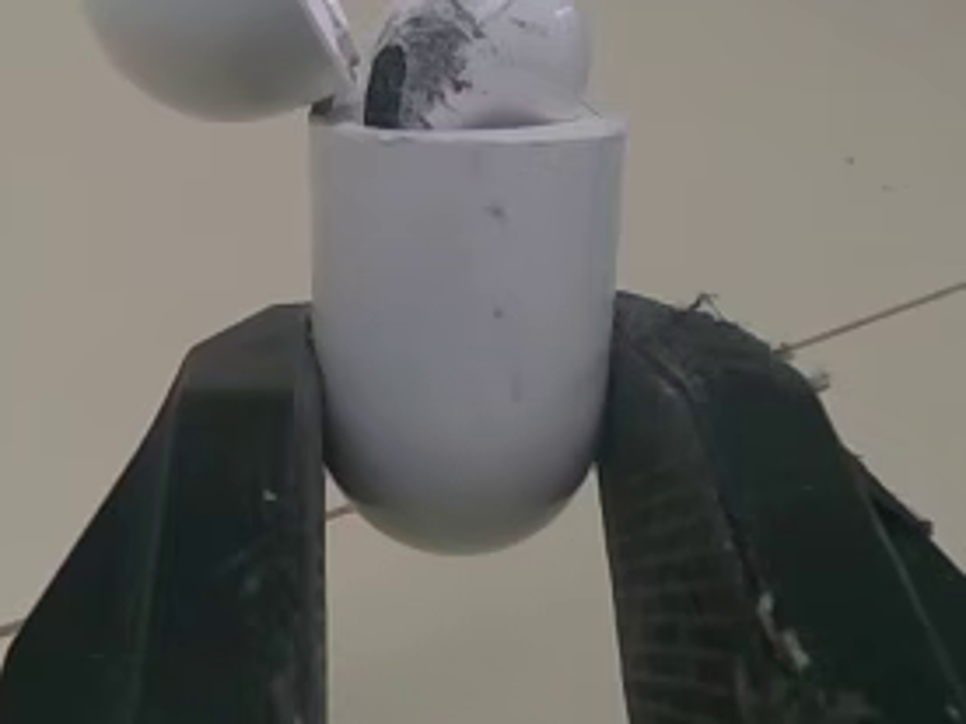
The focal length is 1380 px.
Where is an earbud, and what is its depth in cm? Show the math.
Location: (484, 43)
Edge pixels: (379, 33), (586, 33)
Span in the image = 586 − 379 = 207 px
Real span ≈ 1.3 cm
Distance = focal length × real span / span in the image = 1380 × 1.3 / 207 = 8.7 cm
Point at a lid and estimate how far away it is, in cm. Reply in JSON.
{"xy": [215, 8], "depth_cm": 8.3}
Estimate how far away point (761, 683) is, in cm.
6.2
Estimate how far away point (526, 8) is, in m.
0.083
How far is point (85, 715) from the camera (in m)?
0.062
